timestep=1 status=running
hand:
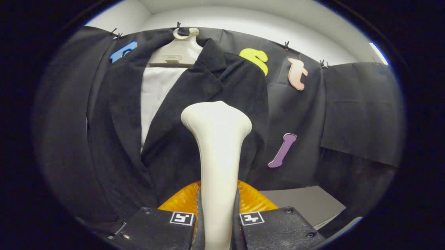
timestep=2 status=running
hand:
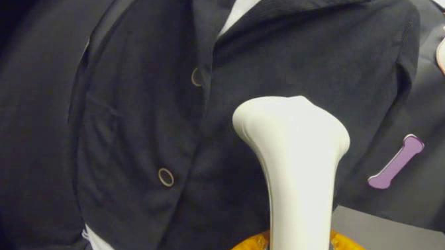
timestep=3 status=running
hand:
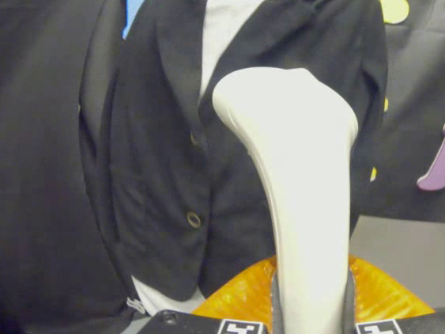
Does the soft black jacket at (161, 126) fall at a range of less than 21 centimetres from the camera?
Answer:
no
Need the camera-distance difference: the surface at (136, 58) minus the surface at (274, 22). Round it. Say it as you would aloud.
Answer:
seven centimetres
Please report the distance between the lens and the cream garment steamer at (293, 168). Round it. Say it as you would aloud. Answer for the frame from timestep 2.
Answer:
eleven centimetres
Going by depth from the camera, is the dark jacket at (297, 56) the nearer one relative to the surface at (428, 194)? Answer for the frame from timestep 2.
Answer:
yes
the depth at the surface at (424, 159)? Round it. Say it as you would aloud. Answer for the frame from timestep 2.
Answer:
fifty-six centimetres
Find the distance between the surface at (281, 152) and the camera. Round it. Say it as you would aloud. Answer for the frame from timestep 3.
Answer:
twelve centimetres
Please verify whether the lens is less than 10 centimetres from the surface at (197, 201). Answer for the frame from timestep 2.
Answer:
no
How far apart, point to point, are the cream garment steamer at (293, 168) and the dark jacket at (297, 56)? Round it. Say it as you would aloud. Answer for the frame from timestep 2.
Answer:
fourteen centimetres
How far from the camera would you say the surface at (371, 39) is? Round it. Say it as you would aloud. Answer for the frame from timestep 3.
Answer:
twenty-five centimetres
